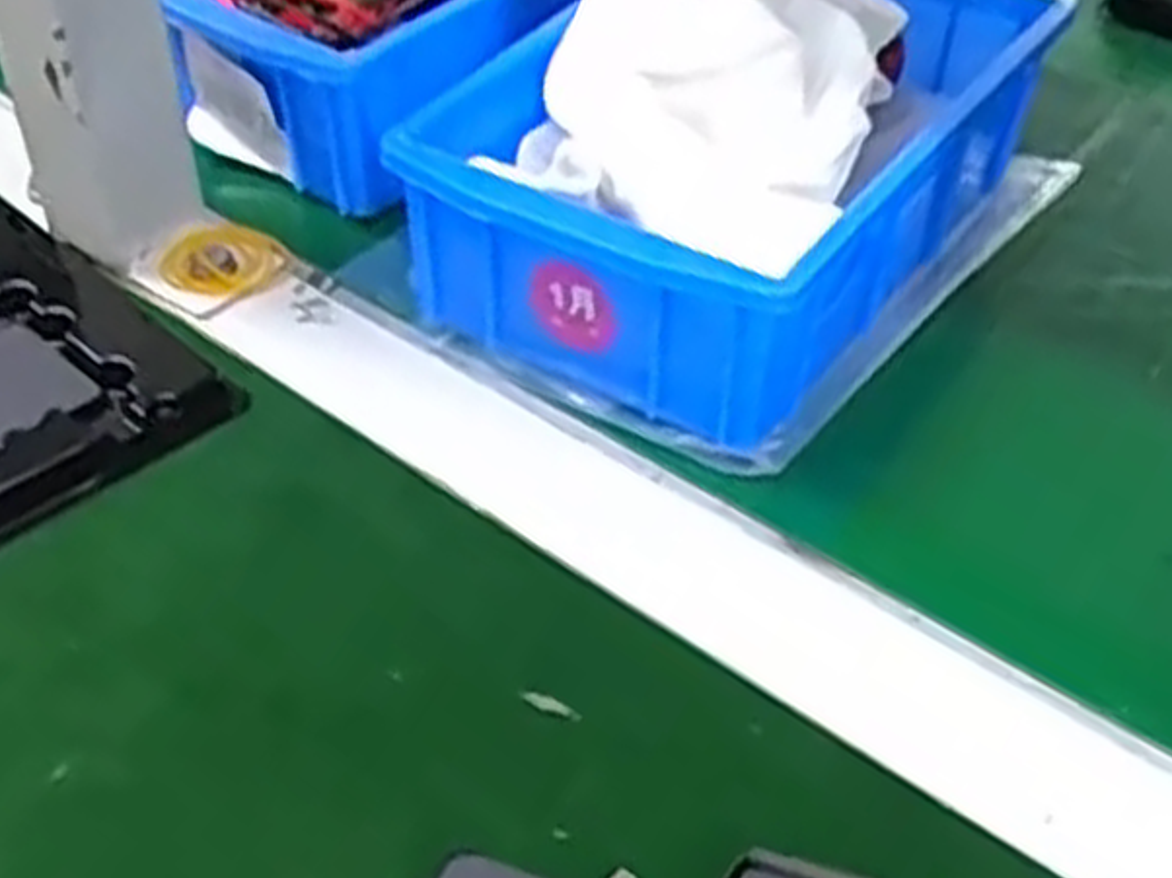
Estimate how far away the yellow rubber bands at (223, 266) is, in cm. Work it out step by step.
Edges: (167, 245), (277, 280)
Real size ≈ 3.8 cm
Size in pixels = √((277 - 167)² + (280 - 245)²) = 115 px
Focal length ≈ 1510 px
Distance from the camera = focal length × real size / size in pixels = 1510 × 3.8 / 115 = 49.9 cm
